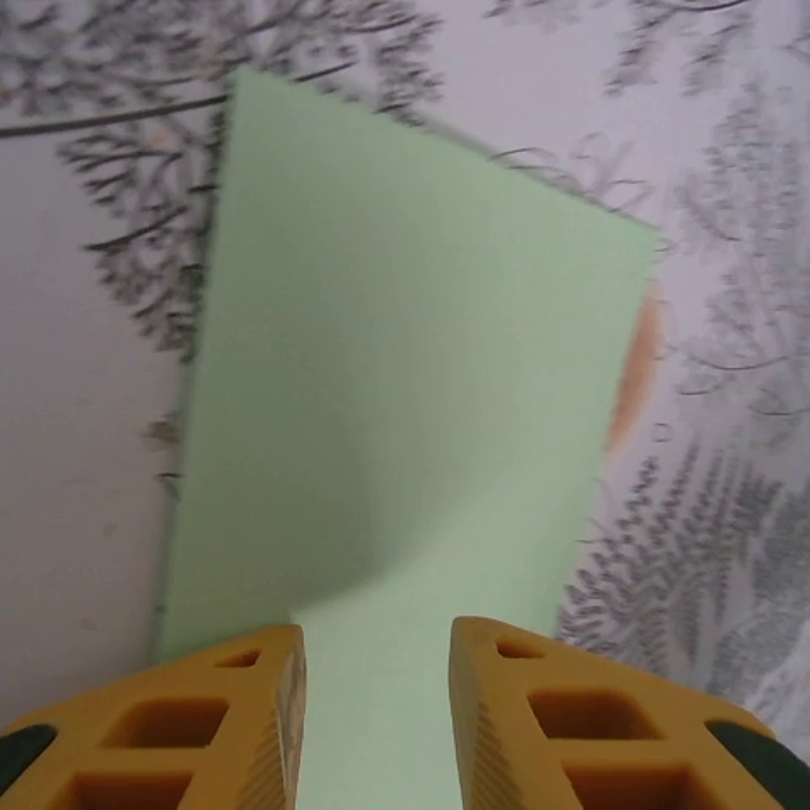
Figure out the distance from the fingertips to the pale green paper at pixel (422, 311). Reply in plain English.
The pale green paper is 50 mm away.
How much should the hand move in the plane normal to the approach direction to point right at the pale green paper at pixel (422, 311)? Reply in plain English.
Go 7 mm right and 41 mm up.
